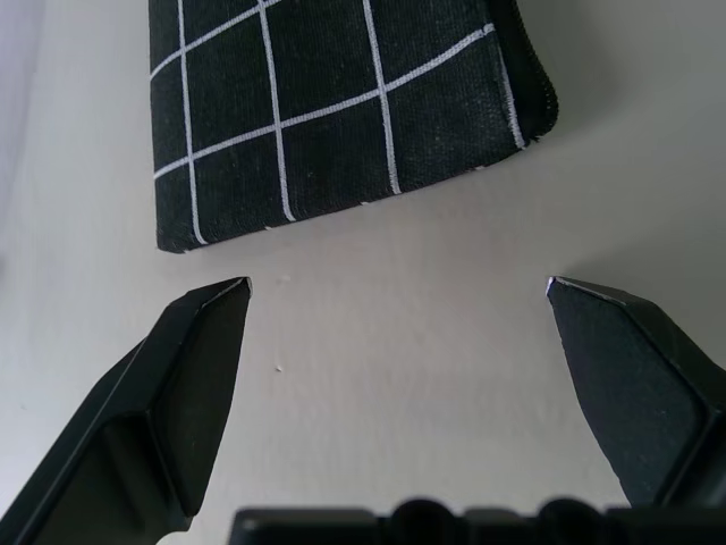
So how far away from us is pixel x=106, y=384 in this picture (inches)?
=> 2.5 inches
Distance, pixel x=656, y=212 to pixel x=138, y=295 (inches)?
=> 6.6 inches
Does the gap between the lens and pixel x=547, y=283 exceed 2.8 inches? Reply YES or NO.
=> YES
Is the camera more than 8 inches away from pixel x=656, y=212? Reply YES or NO.
=> NO
